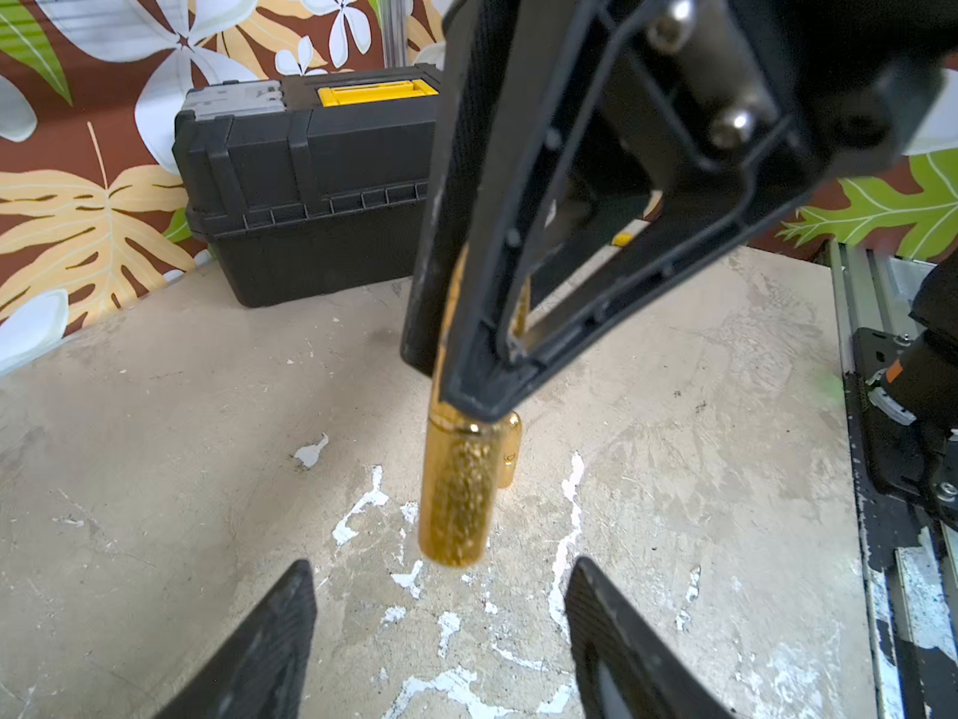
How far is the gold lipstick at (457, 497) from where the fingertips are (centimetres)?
Roughly 2.1 cm.
